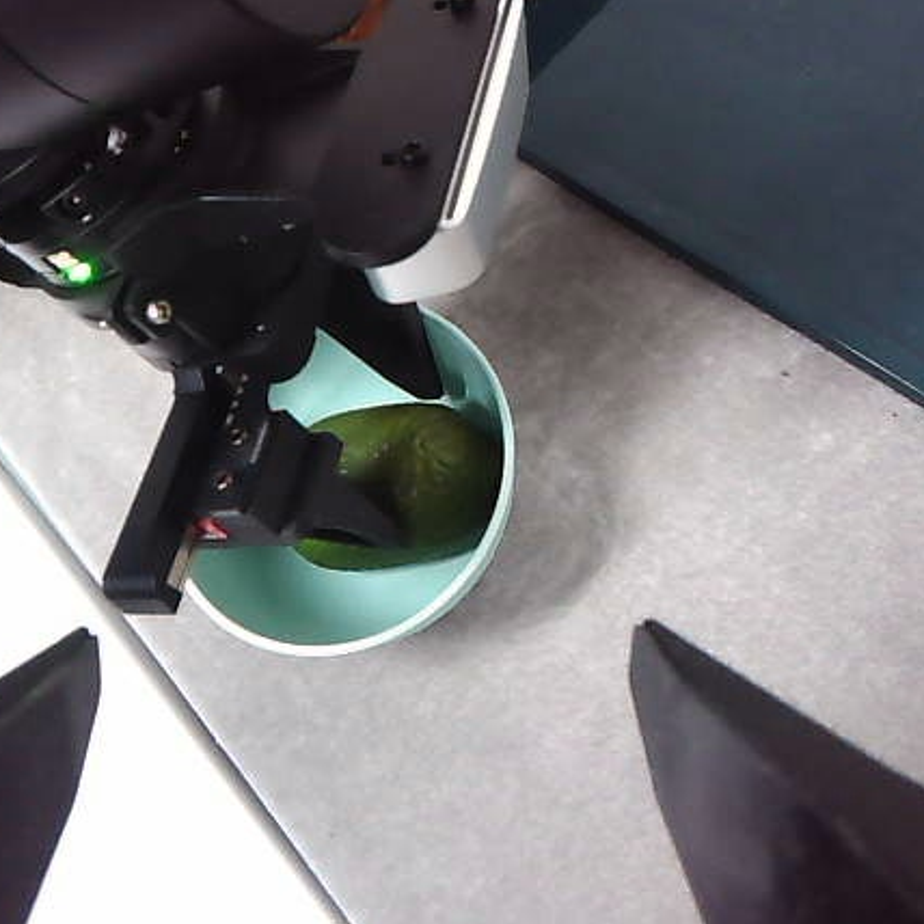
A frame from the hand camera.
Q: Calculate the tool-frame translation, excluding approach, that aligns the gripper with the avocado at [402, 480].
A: Right by 1.1 cm; down by 5.3 cm.
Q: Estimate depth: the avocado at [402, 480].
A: 29.9 cm.
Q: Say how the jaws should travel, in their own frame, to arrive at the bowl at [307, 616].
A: Left by 2.0 cm; down by 10.4 cm; forward by 17.3 cm.
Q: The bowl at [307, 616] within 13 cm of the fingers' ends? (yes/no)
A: No.
